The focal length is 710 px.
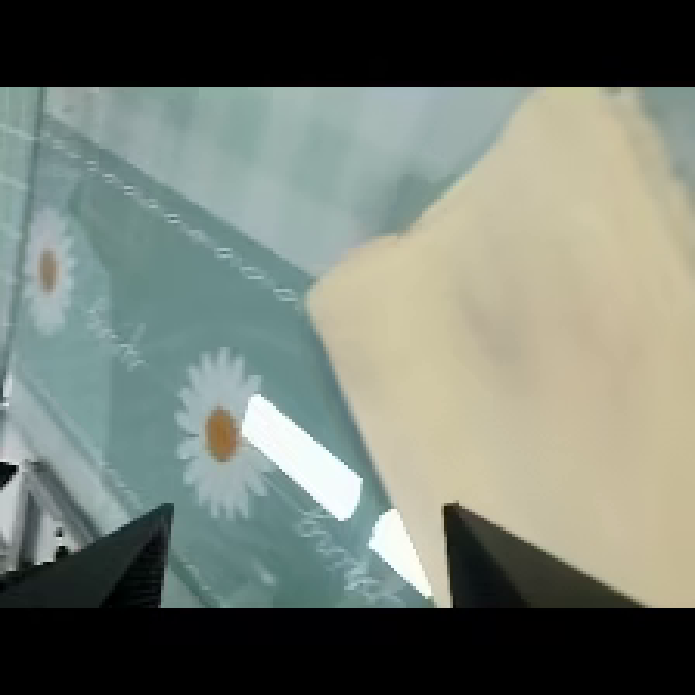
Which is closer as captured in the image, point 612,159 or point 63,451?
point 612,159

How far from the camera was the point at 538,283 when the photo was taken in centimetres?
31.3

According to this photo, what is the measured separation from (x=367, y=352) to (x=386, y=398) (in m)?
0.028

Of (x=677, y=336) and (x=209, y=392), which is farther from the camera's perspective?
(x=209, y=392)

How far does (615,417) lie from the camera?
29.6cm

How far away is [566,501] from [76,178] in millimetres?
512

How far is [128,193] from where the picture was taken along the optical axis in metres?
0.574

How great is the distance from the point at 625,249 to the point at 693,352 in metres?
0.047

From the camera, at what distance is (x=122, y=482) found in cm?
63.8

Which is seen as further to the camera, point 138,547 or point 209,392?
point 209,392

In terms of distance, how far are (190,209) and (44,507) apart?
38.6 cm

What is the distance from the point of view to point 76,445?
2.309ft

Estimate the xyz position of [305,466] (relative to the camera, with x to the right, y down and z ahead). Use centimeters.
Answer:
(0.2, 5.1, 45.1)

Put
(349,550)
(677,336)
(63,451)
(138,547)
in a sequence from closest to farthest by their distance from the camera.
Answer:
(138,547) < (677,336) < (349,550) < (63,451)

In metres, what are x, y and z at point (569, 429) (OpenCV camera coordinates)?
(0.118, 0.019, 0.313)

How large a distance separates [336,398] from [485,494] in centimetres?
11.0

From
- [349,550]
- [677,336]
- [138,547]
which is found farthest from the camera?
[349,550]

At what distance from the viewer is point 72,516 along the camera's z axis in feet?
2.336

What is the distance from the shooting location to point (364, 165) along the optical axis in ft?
1.255

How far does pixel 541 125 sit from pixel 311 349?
18.4cm

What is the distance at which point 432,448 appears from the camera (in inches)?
14.58

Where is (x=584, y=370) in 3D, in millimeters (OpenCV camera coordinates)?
(120, -7, 303)

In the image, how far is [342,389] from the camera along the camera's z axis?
1.366 feet
